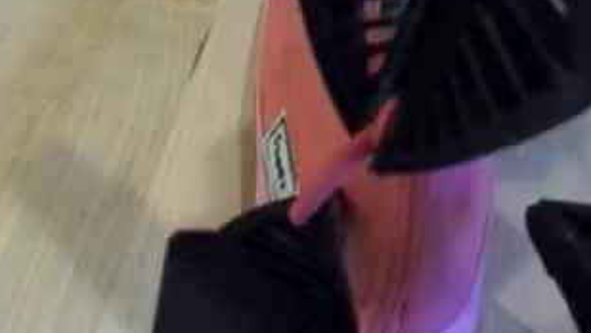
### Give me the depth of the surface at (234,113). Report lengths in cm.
31.0

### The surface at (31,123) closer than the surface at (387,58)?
no

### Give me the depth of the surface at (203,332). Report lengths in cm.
13.3

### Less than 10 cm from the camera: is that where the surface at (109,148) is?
no

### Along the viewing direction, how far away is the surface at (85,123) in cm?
30.3

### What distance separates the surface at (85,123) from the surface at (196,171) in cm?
5.5

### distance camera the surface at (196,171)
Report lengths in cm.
29.3

